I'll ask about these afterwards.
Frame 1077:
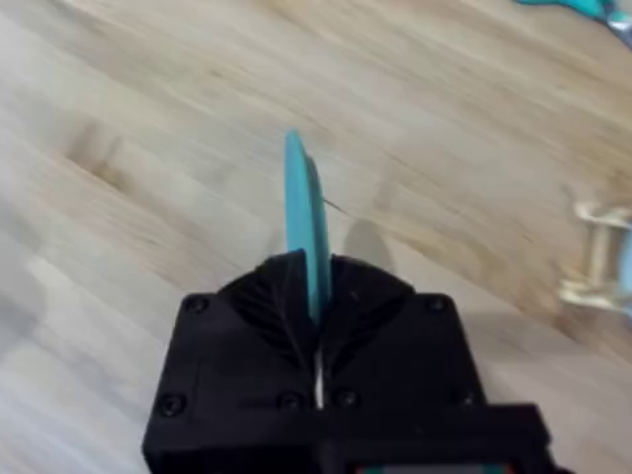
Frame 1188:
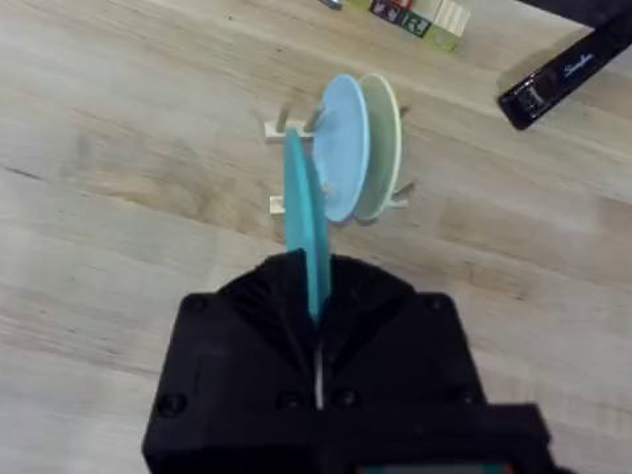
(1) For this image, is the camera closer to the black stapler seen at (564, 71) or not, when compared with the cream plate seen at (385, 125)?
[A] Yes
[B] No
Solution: B
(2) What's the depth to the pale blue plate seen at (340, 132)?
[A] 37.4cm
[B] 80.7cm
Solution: A
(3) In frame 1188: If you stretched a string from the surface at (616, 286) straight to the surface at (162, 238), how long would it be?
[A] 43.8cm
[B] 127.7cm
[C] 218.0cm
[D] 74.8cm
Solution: A
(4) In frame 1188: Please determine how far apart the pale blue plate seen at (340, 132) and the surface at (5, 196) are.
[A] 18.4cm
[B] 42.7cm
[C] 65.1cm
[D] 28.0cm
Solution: D
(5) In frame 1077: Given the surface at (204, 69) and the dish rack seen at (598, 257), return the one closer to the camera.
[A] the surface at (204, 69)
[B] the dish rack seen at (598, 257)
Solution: B
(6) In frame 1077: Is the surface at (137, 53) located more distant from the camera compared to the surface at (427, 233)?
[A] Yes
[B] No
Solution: A
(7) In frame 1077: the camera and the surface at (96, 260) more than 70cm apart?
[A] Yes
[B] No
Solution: B
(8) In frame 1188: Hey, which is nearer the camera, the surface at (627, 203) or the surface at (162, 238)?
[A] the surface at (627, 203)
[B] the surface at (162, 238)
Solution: B
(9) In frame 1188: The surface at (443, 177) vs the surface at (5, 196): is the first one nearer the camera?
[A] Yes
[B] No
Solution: B
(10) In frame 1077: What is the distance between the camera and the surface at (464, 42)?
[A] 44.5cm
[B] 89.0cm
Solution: A
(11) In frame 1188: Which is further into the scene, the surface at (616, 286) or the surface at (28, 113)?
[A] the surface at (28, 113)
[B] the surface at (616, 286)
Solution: B
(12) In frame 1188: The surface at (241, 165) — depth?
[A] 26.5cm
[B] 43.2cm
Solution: B
